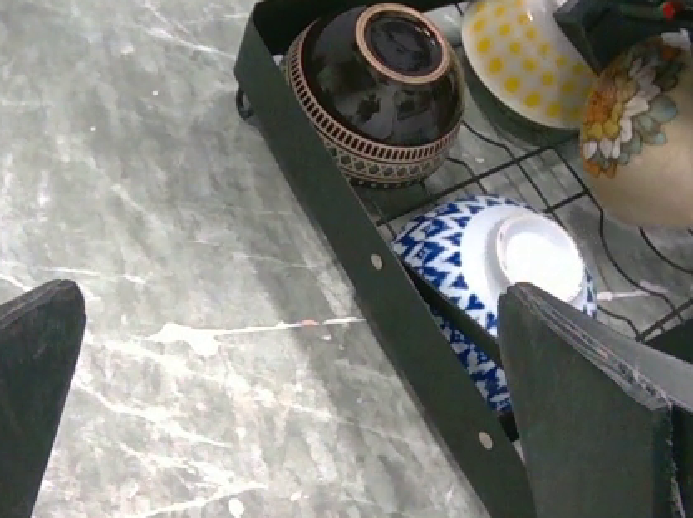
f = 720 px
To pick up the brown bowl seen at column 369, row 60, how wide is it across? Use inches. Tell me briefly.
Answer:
I'd put it at 3.3 in.
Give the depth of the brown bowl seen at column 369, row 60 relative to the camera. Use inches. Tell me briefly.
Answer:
14.5 in or so.
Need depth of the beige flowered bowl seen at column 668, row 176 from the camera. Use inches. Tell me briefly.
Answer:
14.9 in, roughly.
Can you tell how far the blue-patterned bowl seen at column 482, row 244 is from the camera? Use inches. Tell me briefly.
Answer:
I'd estimate 13.8 in.
